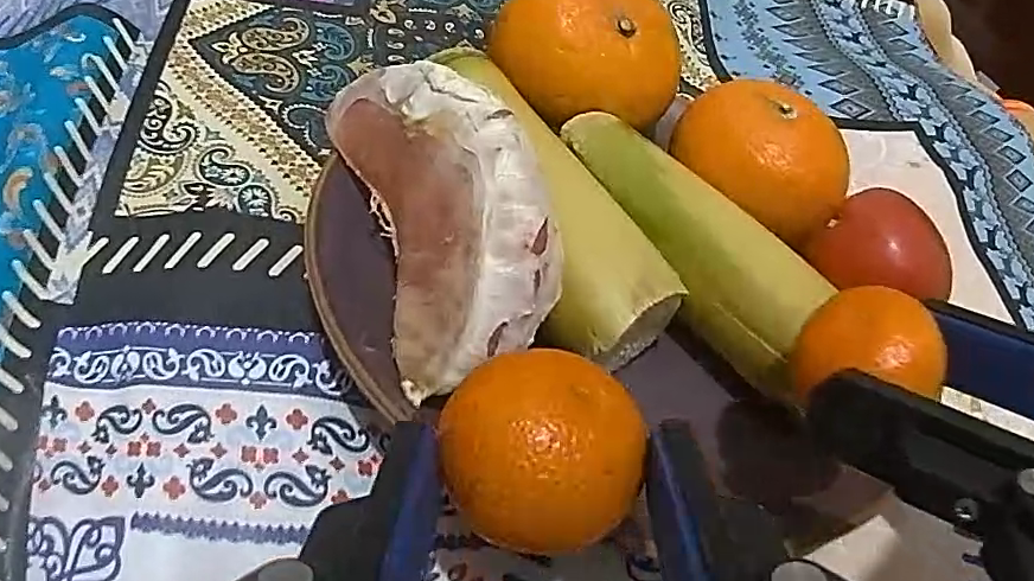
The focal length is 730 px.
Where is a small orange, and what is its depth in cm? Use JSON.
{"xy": [543, 441], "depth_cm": 11.0}
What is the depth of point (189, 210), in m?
0.196
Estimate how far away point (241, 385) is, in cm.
16.6
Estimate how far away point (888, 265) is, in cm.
19.2
